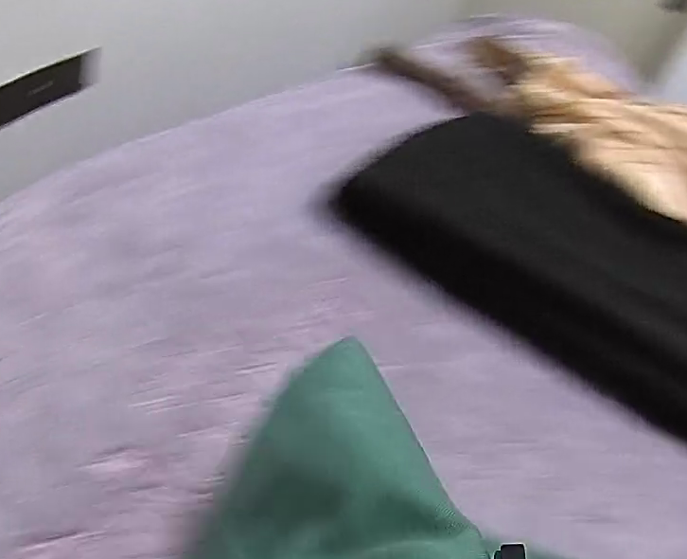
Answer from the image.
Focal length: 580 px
**Question:** How far does the point at (442, 340) lie from the point of view of this shot in cm? A rough figure will do.
**Answer:** 38 centimeters.

**Question:** Report the depth value at the point at (5, 548). Measure in cm. A rough figure will do.
**Answer:** 21 centimeters.

**Question:** camera to the point at (208, 122) distance pls
Measure in cm. A rough figure will do.
**Answer:** 48 centimeters.

**Question:** Depth reading at the point at (669, 415) in cm? A rough figure will do.
**Answer:** 38 centimeters.

